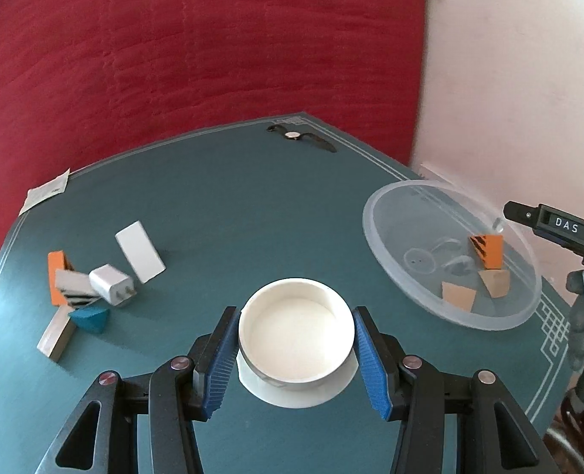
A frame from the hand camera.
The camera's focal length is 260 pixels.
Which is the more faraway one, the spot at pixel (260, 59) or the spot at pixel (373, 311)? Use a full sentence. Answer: Ranking the spot at pixel (260, 59) and the spot at pixel (373, 311) by depth, the farther comes out as the spot at pixel (260, 59).
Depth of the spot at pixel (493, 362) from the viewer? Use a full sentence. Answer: In camera coordinates, the spot at pixel (493, 362) has a depth of 15.7cm.
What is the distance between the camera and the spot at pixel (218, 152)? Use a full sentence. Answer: The distance between the lens and the spot at pixel (218, 152) is 46.2cm.
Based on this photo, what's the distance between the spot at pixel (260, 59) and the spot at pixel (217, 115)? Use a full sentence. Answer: The segment joining the spot at pixel (260, 59) and the spot at pixel (217, 115) has a length of 18.2cm.
